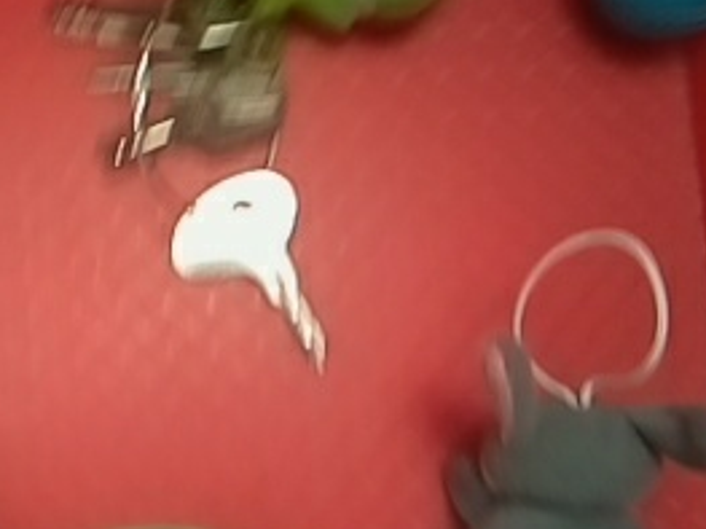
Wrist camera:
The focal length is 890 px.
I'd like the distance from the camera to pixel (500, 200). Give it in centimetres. Somewhere near 25.1 centimetres.
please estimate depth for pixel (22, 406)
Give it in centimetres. The camera is 21.9 centimetres from pixel (22, 406).
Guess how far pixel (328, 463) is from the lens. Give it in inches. It's about 9.2 inches away.
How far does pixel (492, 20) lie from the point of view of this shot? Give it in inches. Estimated at 10.1 inches.
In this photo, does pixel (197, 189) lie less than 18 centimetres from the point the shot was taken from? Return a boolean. false
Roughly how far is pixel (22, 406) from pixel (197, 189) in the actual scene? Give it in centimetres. Around 7.4 centimetres.
